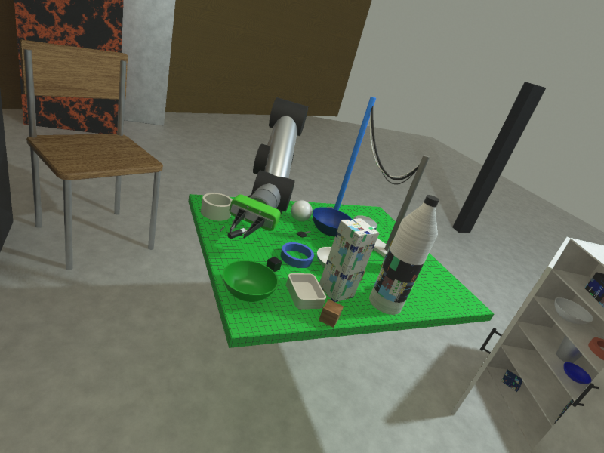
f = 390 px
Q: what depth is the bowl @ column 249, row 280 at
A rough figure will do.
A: Approximately 1.0 metres.
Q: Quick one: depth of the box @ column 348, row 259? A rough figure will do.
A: Approximately 0.9 metres.
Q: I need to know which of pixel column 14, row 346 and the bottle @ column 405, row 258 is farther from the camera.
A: Pixel column 14, row 346.
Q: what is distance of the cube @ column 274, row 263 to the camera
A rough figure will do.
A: Approximately 1.0 metres.
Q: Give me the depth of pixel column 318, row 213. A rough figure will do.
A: Approximately 1.3 metres.
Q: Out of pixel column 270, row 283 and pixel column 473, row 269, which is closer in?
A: Pixel column 270, row 283.
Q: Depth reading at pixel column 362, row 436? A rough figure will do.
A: Approximately 1.4 metres.
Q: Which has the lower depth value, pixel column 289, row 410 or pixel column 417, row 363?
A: Pixel column 289, row 410.
